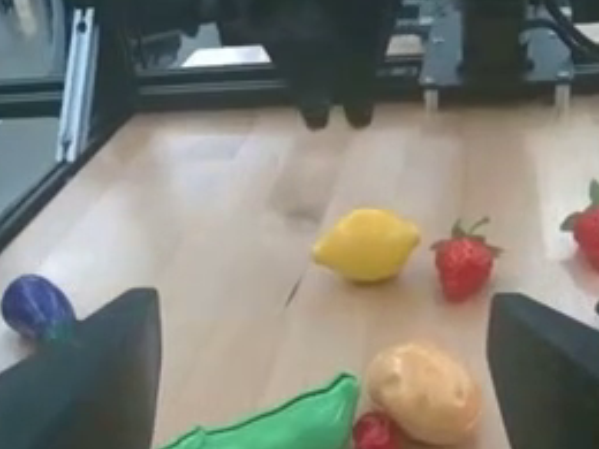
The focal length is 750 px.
Query: If a divider were set up midway between the red strawberry at (461, 252) and the yellow lemon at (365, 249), which compartment would the red strawberry at (461, 252) end up in, from the camera's view: right or left?
Result: right
Query: Does the tan potato appear somewhere other than right of the photo's centre?
Result: no
Query: If x increases rightward in the image, is the image x of the yellow lemon minus the image x of the red strawberry at (461, 252) positive or negative?
Result: negative
Query: Turn this picture through a half turn: is the tan potato then on the right or left of it?
Result: left
Query: If the photo is rotated 90 degrees clockwise, which ends up farther left: the yellow lemon or the tan potato?
Result: the tan potato
Query: If someone viewed this photo upside down, would the tan potato look lower than the yellow lemon to them?
Result: no
